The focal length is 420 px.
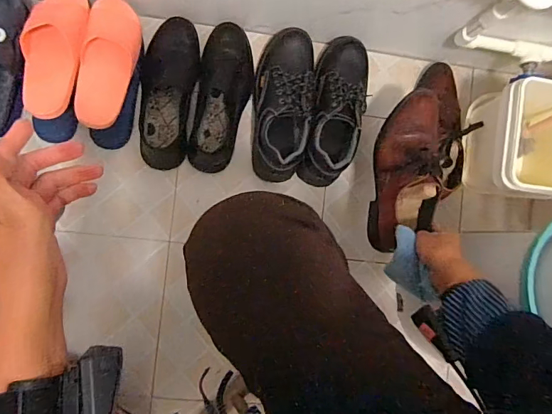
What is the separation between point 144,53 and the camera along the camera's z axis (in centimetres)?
79.0

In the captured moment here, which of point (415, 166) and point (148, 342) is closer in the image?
point (415, 166)

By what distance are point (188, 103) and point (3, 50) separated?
1.042 feet

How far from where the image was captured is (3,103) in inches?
27.71

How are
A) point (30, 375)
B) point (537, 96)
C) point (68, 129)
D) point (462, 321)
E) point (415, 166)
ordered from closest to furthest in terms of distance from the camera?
point (30, 375) → point (462, 321) → point (415, 166) → point (68, 129) → point (537, 96)

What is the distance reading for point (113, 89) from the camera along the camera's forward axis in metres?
0.69

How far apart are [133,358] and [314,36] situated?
71.9 centimetres

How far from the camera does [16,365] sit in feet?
0.96

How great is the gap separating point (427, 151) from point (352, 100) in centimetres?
17.9

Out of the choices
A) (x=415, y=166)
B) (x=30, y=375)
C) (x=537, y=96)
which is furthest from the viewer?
(x=537, y=96)

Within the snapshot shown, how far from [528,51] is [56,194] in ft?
2.73

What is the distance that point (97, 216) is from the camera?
783 millimetres

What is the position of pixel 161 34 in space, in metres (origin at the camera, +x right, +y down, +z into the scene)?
(-0.219, -0.330, 0.789)

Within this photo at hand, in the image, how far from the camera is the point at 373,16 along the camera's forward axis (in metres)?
0.82

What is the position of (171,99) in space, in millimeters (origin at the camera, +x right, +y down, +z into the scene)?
(-198, -203, 783)

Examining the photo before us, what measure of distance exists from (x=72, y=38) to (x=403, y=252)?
640mm

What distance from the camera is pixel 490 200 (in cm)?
90.7

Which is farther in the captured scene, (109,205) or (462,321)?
(109,205)

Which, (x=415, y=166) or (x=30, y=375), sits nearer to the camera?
(x=30, y=375)

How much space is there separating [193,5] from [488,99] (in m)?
0.60

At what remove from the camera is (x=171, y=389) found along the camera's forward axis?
0.80 m

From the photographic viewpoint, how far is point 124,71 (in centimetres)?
69.7

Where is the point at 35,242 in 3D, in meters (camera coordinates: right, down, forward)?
(-0.178, 0.027, 0.298)
